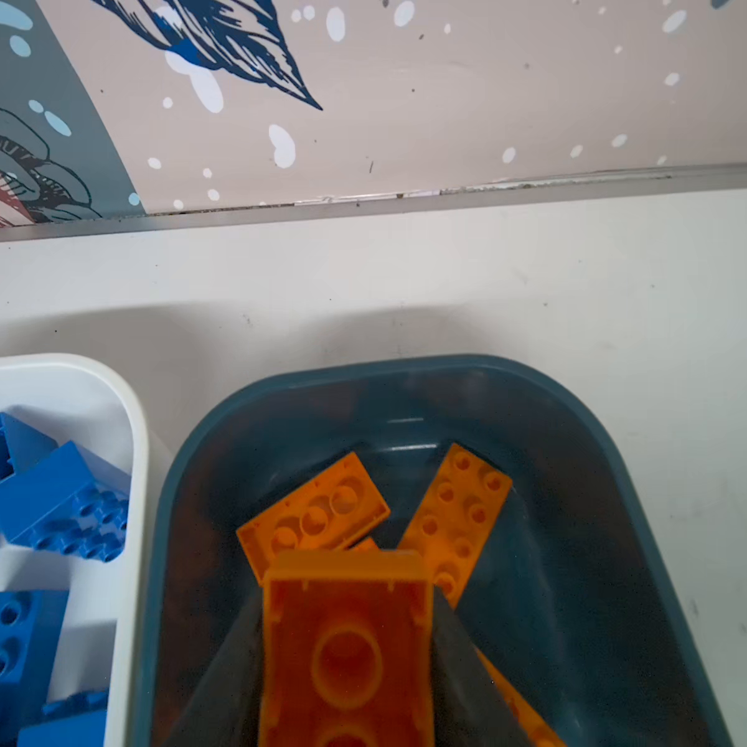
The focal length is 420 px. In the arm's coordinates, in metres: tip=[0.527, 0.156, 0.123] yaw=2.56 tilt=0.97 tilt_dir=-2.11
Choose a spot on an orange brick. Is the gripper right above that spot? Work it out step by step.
Orange brick: pixel (346, 582)
Going straight down, the gripper lands at: (342, 606)
Error right in the image ~ 0.003 m
Error up in the image ~ 0.003 m
Image right, in the arm's axes = (cos(yaw), sin(yaw)) = (cos(2.56), sin(2.56)) = (-0.836, 0.549)
Image up, in the arm's axes = (-sin(yaw), cos(yaw)) = (-0.549, -0.836)
Move = error right * image right + error up * image up = 0.003 * (-0.836, 0.549) + 0.003 * (-0.549, -0.836) = (-0.004, -0.001) m
Target = tip + move = (0.527, 0.156) + (-0.004, -0.001) = (0.523, 0.155) m
Distance to move = sqrt((-0.004)**2 + (-0.001)**2) = 0.004 m
Lined up (within 0.02 m)? 0.004 < 0.02, so yes
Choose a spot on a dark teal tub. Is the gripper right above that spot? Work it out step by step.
Dark teal tub: pixel (592, 439)
Going straight down, the gripper lands at: (342, 606)
Error right in the image ~ 0.088 m
Error up in the image ~ 0.050 m
Image right, in the arm's axes = (cos(yaw), sin(yaw)) = (cos(2.56), sin(2.56)) = (-0.836, 0.549)
Image up, in the arm's axes = (-sin(yaw), cos(yaw)) = (-0.549, -0.836)
Move = error right * image right + error up * image up = 0.088 * (-0.836, 0.549) + 0.050 * (-0.549, -0.836) = (-0.101, 0.007) m
Target = tip + move = (0.527, 0.156) + (-0.101, 0.007) = (0.426, 0.163) m
Distance to move = sqrt((-0.101)**2 + 0.007**2) = 0.101 m
Lined up (within 0.02 m)? 0.101 >= 0.02, so no
